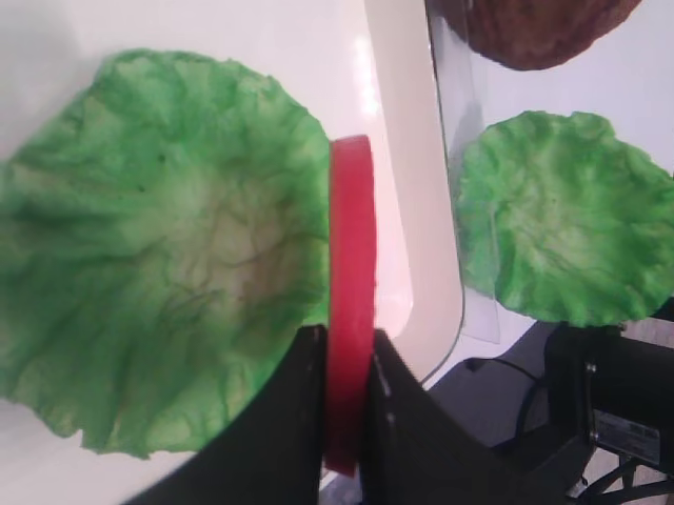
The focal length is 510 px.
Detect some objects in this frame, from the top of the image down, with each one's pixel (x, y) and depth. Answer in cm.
1. brown round patty: [520, 35], 20.7 cm
2. white tray: [358, 66], 21.7 cm
3. white tray: [626, 77], 43.3 cm
4. green lettuce leaf: [560, 218], 26.4 cm
5. green lettuce leaf: [163, 237], 14.6 cm

